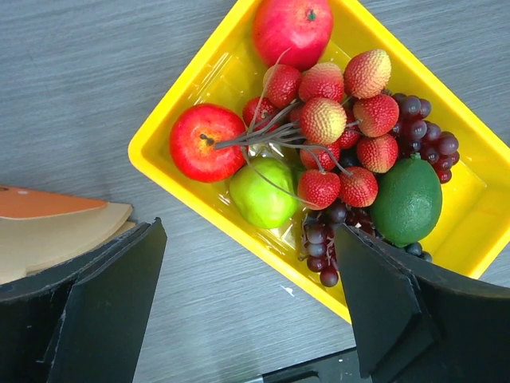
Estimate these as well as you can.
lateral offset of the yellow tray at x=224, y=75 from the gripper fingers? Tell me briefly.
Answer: For the yellow tray at x=224, y=75: 2.9 cm left.
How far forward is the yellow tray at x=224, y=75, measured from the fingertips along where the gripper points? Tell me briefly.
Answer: Still 23.6 cm.
